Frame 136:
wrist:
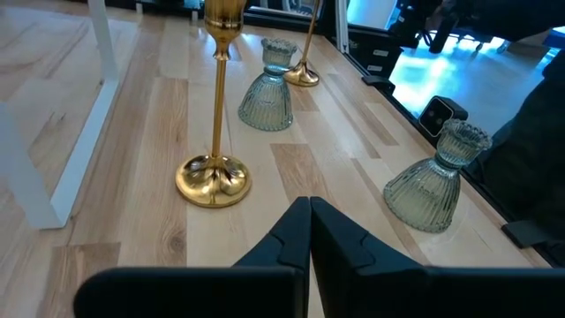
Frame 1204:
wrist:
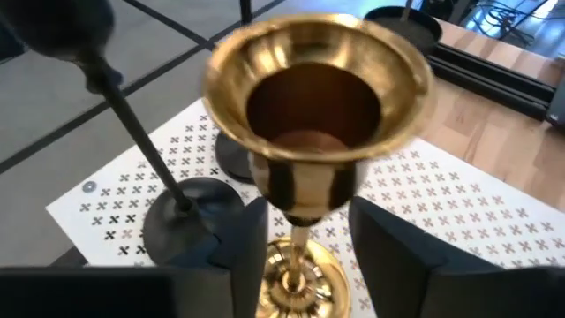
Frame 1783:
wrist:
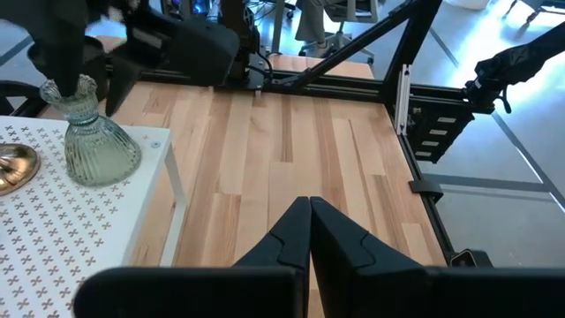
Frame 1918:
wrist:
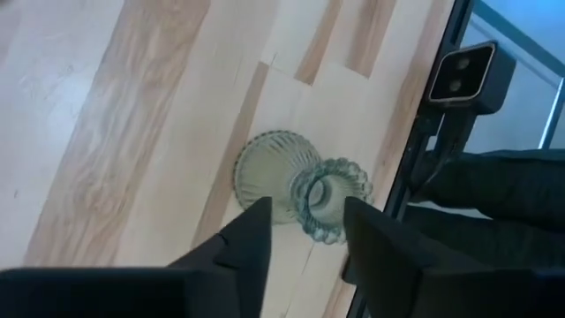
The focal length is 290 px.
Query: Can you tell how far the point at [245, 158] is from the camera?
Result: about 0.216 metres
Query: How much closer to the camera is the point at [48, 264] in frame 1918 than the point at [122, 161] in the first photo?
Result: 0.087 metres
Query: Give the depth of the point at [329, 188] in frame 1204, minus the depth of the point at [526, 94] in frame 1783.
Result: -2.857 metres
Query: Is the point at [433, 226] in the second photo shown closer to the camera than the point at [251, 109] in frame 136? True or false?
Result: true
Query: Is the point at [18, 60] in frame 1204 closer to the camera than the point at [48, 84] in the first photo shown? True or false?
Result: false
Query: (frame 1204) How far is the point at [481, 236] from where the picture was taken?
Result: about 0.205 metres
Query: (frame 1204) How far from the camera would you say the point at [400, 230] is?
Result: about 0.076 metres
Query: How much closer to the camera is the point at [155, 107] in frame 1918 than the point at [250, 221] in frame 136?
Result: 0.052 metres
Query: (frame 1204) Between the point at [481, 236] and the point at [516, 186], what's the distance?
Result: about 0.277 metres
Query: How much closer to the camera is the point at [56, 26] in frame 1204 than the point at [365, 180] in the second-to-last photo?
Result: 0.486 metres
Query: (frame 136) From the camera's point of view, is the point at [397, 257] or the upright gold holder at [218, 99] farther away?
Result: the upright gold holder at [218, 99]
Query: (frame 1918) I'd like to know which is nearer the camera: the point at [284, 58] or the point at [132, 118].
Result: the point at [132, 118]
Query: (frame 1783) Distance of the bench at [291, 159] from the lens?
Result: about 0.569 metres
